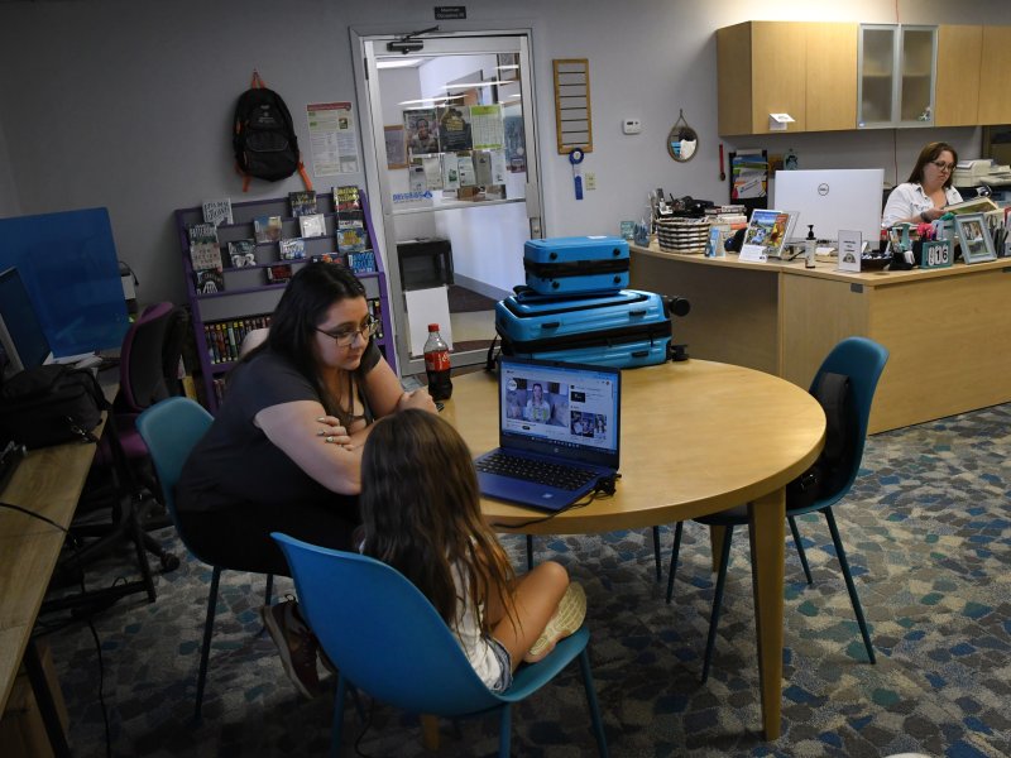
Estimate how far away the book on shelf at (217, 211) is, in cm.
490.6
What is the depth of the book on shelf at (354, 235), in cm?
508.6
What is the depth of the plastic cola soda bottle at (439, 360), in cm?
245.9
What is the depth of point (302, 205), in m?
5.027
